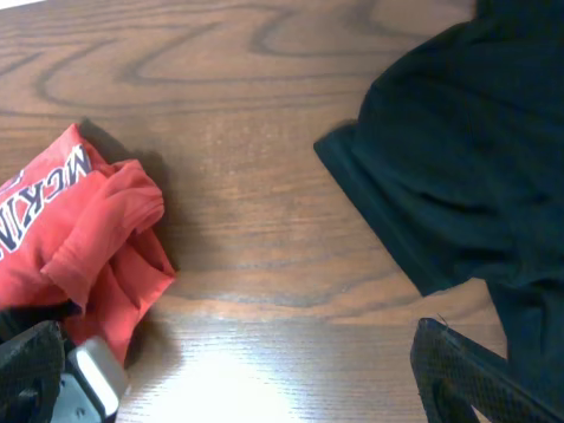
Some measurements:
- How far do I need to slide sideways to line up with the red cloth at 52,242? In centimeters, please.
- 14.5 centimeters to the left
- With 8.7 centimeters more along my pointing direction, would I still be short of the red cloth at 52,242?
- Yes
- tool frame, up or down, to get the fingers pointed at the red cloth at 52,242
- Down
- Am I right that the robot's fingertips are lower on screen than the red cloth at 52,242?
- Yes
